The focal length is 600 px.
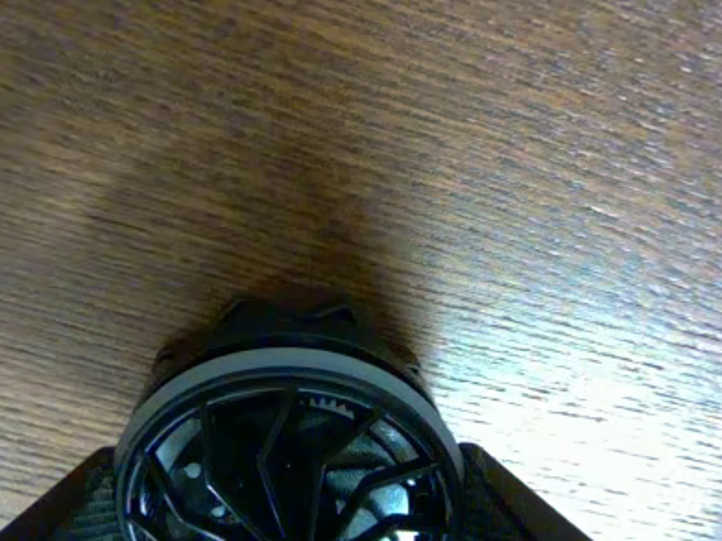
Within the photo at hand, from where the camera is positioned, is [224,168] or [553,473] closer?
[224,168]

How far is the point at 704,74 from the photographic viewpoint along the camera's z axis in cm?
9.3

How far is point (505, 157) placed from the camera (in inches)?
3.74

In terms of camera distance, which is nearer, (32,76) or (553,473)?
(32,76)

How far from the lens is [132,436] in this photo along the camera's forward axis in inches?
3.24

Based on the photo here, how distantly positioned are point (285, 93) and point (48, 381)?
67 mm

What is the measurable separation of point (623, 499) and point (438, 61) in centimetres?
9.1

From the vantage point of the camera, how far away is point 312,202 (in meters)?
0.09

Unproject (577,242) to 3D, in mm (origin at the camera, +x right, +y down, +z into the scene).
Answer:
(34, -4, 100)

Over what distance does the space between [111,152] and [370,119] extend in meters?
0.04

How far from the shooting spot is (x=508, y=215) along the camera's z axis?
98 mm

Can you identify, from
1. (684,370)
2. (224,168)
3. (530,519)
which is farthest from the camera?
(684,370)

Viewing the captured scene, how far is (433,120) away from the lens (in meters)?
0.09

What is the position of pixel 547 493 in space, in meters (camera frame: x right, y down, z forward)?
(0.035, 0.043, 0.120)

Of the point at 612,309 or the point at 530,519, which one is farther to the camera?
the point at 612,309

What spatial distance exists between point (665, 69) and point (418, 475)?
69 millimetres

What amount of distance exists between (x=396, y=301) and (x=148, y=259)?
42 millimetres

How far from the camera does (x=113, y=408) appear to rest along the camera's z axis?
0.11 meters

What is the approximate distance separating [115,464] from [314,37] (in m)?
0.07

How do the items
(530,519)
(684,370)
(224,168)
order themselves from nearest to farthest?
(530,519)
(224,168)
(684,370)

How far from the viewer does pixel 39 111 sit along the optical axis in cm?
8.6

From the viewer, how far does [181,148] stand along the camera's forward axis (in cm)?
8.9

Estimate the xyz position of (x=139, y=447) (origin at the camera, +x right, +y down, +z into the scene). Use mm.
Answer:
(-31, 25, 82)
